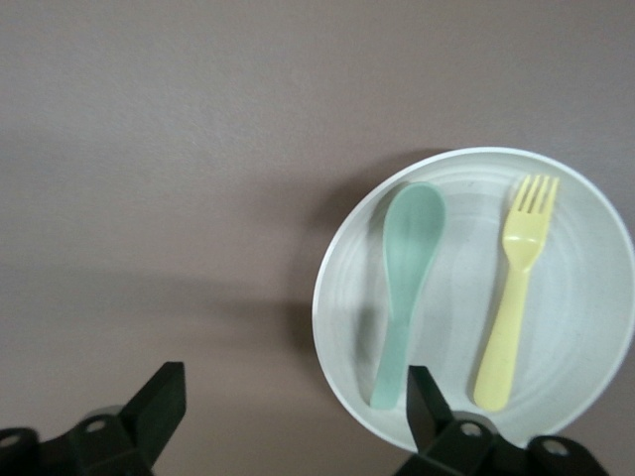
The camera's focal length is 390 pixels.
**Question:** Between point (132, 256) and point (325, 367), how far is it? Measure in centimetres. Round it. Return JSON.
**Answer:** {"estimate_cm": 14}

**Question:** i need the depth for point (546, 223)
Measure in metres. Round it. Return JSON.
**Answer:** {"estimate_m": 0.24}

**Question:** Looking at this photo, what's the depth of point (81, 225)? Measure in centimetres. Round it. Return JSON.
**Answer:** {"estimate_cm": 24}

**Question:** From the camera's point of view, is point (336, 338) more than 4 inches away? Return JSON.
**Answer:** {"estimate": true}

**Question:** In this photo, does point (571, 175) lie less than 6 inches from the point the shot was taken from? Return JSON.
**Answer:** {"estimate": false}

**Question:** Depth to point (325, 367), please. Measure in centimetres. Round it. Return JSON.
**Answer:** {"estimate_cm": 24}

